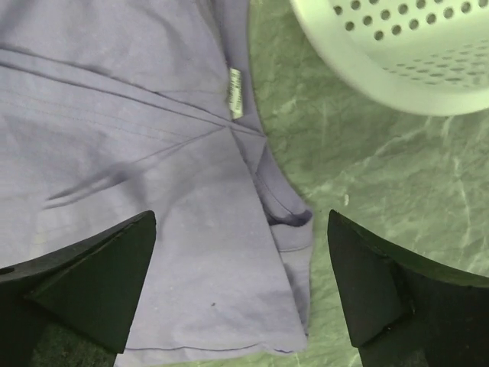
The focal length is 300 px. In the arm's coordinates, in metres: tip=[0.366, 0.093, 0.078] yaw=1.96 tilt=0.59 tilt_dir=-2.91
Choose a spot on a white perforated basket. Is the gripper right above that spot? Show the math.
White perforated basket: at (415, 55)
Spot straight below the gripper: (234, 182)
Offset right in the image ≈ 0.121 m
Offset up in the image ≈ 0.083 m
Image right, in the arm's axes = (cos(yaw), sin(yaw)) = (cos(1.96), sin(1.96)) = (-0.379, 0.925)
Image up, in the arm's axes = (-sin(yaw), cos(yaw)) = (-0.925, -0.379)
Move = offset right × image right + offset up × image up = 0.121 × (-0.379, 0.925) + 0.083 × (-0.925, -0.379) = (-0.123, 0.080) m
Goal = tip + move = (0.366, 0.093) + (-0.123, 0.080) = (0.243, 0.173) m
Distance to move = √((-0.123)² + 0.080²) = 0.147 m
Lined up (within 0.02 m)? 0.147 ≥ 0.02, so no
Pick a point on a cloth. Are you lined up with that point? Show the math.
Cloth: at (118, 128)
Spot straight below the gripper: (234, 182)
Offset right in the image ≈ -0.073 m
Offset up in the image ≈ 0.039 m
Image right, in the arm's axes = (cos(yaw), sin(yaw)) = (cos(1.96), sin(1.96)) = (-0.379, 0.925)
Image up, in the arm's axes = (-sin(yaw), cos(yaw)) = (-0.925, -0.379)
Move = offset right × image right + offset up × image up = -0.073 × (-0.379, 0.925) + 0.039 × (-0.925, -0.379) = (-0.008, -0.082) m
Goal = tip + move = (0.366, 0.093) + (-0.008, -0.082) = (0.358, 0.011) m
Distance to move = √((-0.008)² + (-0.082)²) = 0.082 m
Lined up (within 0.02 m)? 0.082 ≥ 0.02, so no
